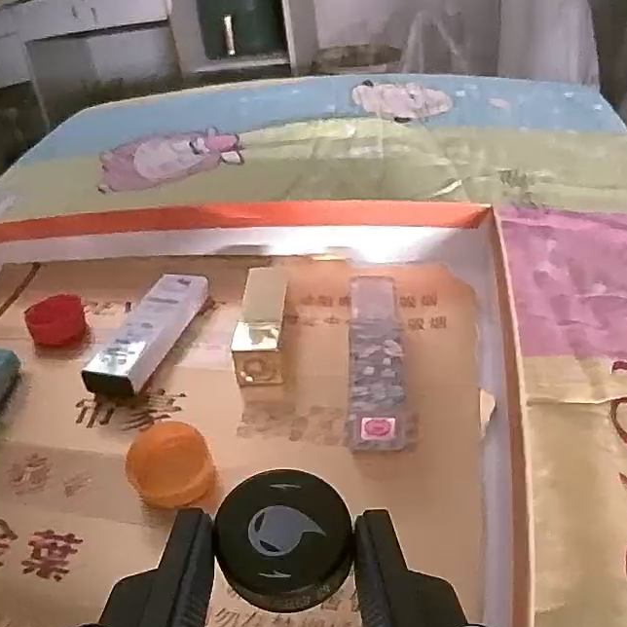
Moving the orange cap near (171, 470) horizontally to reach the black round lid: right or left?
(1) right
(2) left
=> (1) right
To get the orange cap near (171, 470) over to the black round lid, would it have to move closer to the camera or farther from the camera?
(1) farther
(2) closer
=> (2) closer
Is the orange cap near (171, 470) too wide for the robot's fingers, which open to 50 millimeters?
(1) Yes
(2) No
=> (2) No
